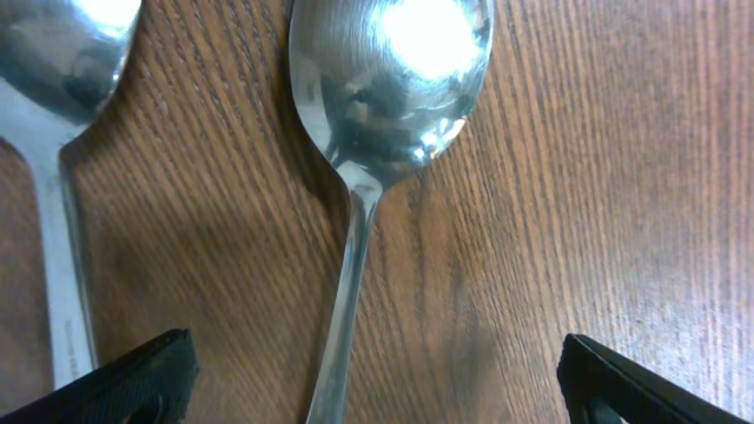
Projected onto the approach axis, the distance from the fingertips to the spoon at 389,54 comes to 0.019m.
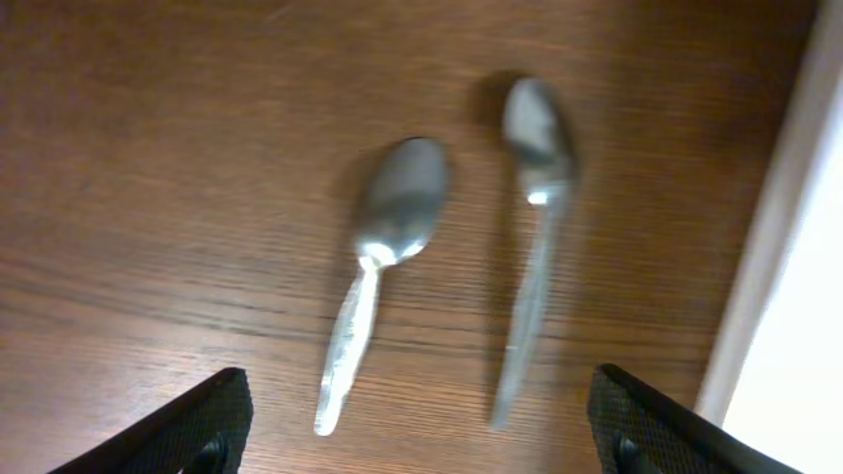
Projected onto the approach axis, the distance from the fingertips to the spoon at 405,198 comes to 0.074m.
